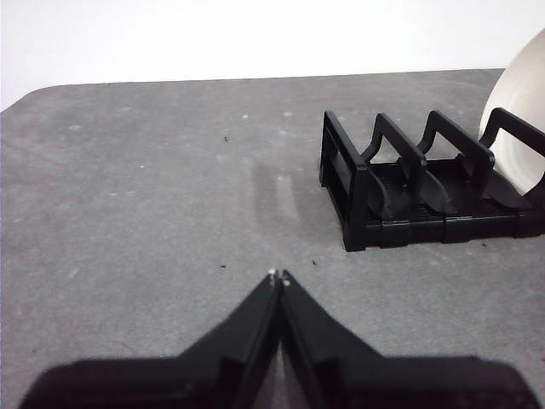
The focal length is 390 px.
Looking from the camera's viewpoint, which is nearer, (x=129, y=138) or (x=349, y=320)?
(x=349, y=320)

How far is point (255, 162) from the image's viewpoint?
0.450 m

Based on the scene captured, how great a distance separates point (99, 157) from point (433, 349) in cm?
40.7

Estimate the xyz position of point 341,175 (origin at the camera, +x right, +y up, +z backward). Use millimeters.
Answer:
(55, 26, -341)

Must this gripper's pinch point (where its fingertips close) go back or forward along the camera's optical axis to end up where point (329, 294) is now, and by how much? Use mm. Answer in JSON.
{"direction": "forward", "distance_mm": 145}

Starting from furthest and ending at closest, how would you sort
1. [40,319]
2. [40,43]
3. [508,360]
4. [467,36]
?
[467,36] → [40,43] → [40,319] → [508,360]

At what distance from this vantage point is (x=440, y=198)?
33.5 centimetres

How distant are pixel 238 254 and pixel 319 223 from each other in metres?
0.082

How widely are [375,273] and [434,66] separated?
624 mm

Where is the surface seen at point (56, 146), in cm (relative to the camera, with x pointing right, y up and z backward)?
(-27.7, 7.2, -48.5)

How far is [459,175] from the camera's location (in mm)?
394

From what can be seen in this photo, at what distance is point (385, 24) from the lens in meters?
0.718

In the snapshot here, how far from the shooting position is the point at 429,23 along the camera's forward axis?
0.724 metres

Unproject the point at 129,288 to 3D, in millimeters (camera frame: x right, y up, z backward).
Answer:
(-110, -61, -284)

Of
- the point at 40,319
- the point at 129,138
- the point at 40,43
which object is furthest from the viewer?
the point at 40,43

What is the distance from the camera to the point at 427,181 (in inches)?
14.10

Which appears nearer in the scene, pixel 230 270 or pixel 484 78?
pixel 230 270

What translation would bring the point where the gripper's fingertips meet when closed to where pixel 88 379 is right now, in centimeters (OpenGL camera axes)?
(-2.6, 0.3, 7.9)

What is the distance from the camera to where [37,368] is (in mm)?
230

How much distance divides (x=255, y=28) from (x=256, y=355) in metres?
0.711

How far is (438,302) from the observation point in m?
0.271

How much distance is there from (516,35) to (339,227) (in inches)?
26.46

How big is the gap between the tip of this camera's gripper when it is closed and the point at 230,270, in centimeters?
17.2

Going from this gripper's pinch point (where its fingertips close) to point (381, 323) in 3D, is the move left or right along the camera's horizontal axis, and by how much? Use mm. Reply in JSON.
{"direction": "right", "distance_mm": 67}

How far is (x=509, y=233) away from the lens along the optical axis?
0.329 metres

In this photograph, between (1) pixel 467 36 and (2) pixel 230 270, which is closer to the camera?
(2) pixel 230 270

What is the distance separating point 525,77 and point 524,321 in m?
0.270
